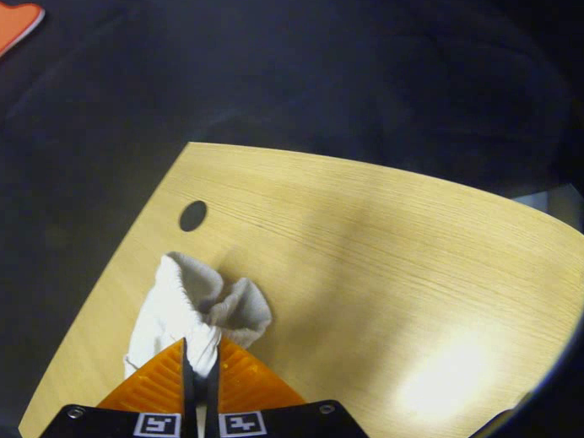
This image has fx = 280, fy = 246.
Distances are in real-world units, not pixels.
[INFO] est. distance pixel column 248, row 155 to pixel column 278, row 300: 205 mm
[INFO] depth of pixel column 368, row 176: 238 mm
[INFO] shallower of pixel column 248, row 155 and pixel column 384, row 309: pixel column 384, row 309
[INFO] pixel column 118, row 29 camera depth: 297 mm
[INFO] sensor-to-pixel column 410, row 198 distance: 211 mm
